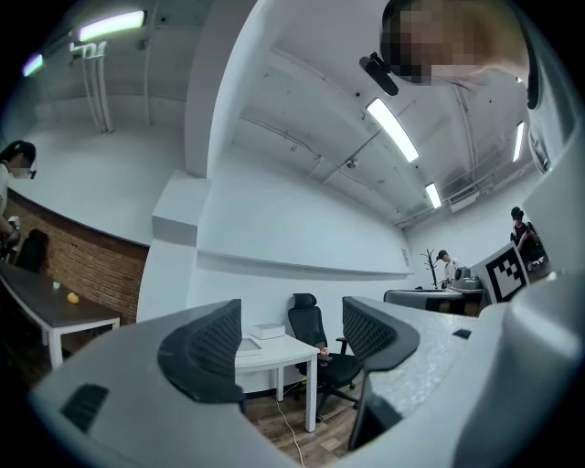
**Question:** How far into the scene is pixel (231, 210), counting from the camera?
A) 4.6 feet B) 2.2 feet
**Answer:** A

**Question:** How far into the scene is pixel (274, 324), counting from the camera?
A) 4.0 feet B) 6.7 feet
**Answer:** A

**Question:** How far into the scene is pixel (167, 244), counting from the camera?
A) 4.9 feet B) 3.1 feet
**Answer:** B

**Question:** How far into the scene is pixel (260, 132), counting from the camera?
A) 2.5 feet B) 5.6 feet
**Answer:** B

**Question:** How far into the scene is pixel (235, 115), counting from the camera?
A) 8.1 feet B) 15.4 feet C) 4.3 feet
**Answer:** C

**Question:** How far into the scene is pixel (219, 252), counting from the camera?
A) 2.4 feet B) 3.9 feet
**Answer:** B

